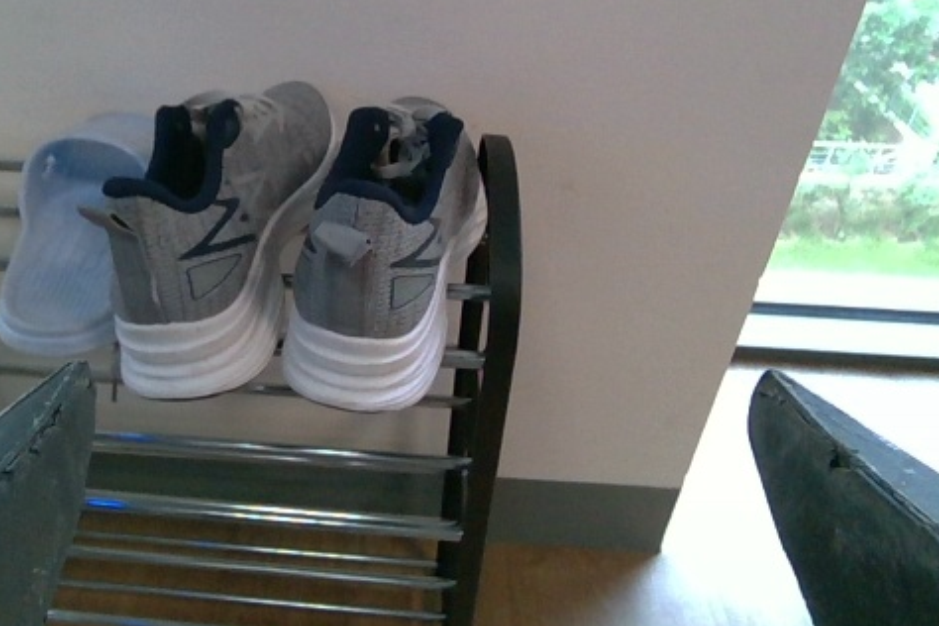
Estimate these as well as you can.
Query: From the fingertips, how far forward (along the gripper axis) is the sneaker at x=401, y=208?
Result: 221 mm
